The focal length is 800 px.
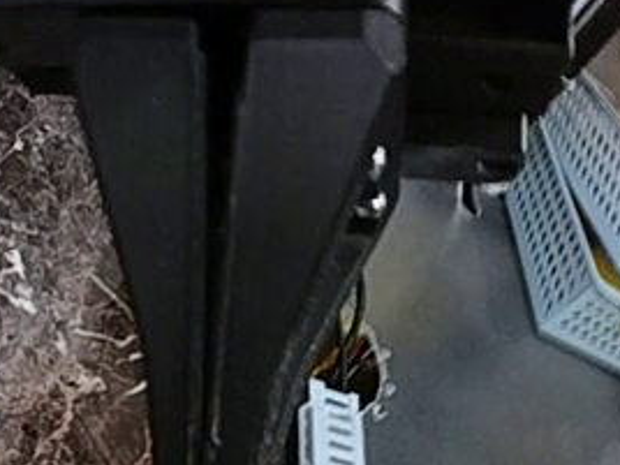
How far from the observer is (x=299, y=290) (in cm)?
10.4

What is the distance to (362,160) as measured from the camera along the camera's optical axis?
10.3 centimetres

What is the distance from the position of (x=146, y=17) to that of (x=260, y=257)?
36 mm

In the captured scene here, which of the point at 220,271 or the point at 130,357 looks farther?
the point at 130,357

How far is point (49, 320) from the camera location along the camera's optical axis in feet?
1.361

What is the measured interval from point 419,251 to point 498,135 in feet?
1.770

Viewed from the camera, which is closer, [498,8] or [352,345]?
[498,8]

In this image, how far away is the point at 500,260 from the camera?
2.467 feet

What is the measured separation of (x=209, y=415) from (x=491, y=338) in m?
0.578

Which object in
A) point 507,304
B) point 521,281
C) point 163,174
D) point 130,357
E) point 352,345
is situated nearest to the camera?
point 163,174

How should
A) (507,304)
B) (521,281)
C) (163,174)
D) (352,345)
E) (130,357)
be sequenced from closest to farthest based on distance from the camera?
1. (163,174)
2. (130,357)
3. (352,345)
4. (507,304)
5. (521,281)

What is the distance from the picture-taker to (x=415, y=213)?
71.2 centimetres

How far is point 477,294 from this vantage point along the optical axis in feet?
2.270

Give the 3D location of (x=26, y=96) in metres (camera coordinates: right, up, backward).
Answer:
(-0.194, 0.095, -0.517)

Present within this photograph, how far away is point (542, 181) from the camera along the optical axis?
78.2 cm

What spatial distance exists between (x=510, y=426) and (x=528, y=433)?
2.3cm

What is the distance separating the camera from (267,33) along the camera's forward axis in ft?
0.333

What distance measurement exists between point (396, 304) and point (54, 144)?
281mm

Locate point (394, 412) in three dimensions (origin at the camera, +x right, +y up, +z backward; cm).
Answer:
(5.9, -12.1, -52.9)

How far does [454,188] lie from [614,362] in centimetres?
23.5

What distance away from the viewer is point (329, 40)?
0.101 meters

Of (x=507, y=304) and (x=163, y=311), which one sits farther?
(x=507, y=304)

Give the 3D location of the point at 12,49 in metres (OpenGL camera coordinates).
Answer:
(-0.047, 0.029, -0.118)
